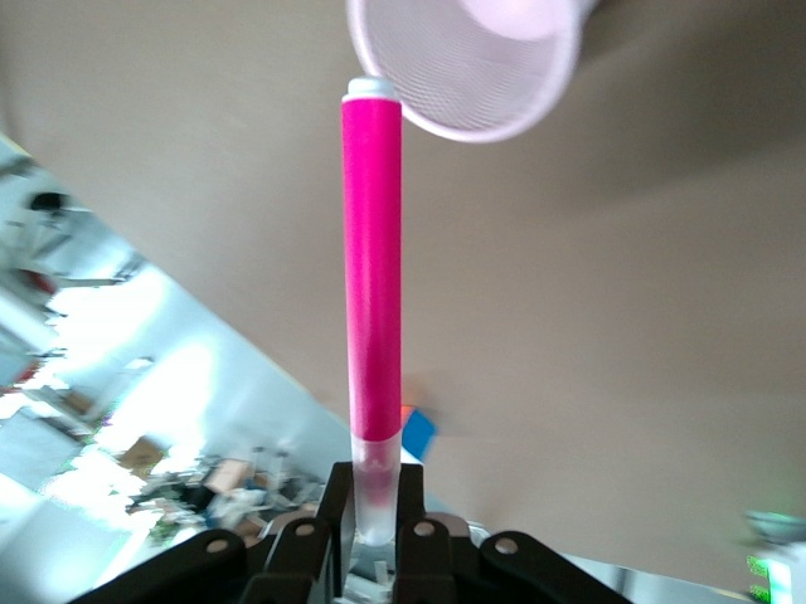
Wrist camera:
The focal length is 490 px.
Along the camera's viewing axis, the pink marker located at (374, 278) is 0.12 m out.
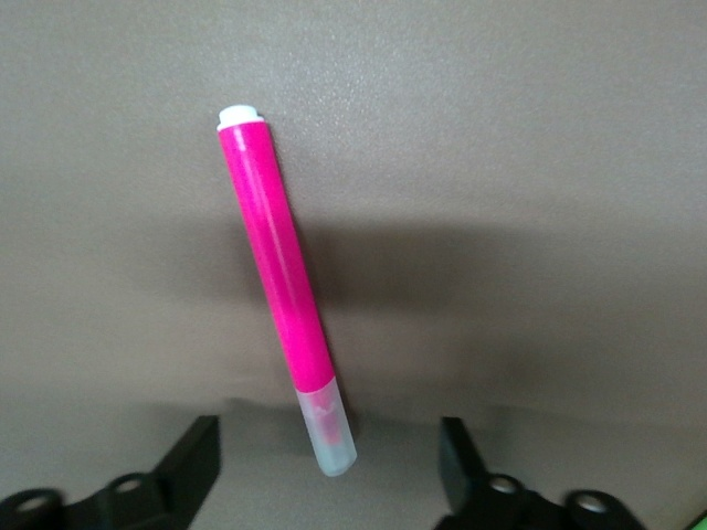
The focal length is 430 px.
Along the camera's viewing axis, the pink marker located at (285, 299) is 0.14 m out.
